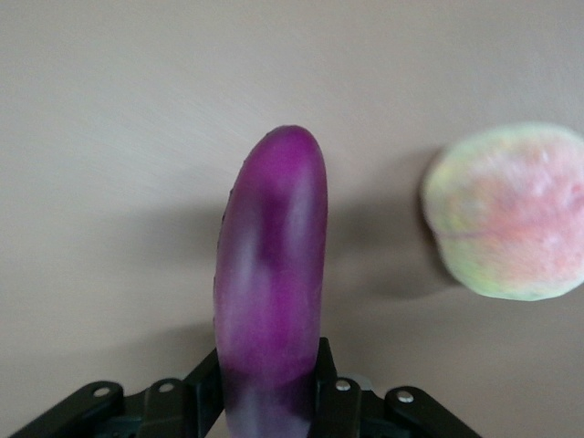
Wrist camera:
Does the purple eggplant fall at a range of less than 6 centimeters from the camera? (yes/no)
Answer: no
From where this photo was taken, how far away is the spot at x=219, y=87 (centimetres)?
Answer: approx. 17.5 centimeters
